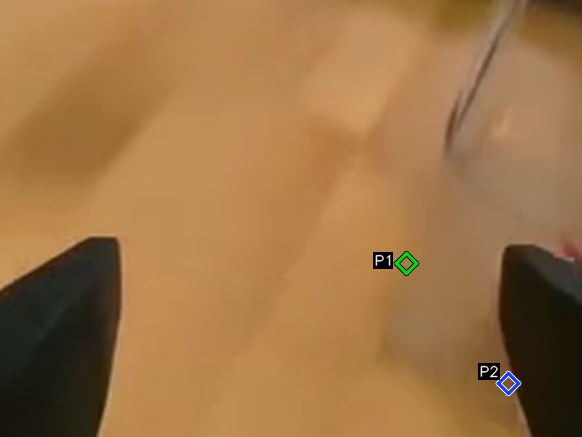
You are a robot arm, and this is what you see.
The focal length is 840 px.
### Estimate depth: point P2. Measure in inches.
14.3 in

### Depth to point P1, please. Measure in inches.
15.3 in

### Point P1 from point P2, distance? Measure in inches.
2.6 in

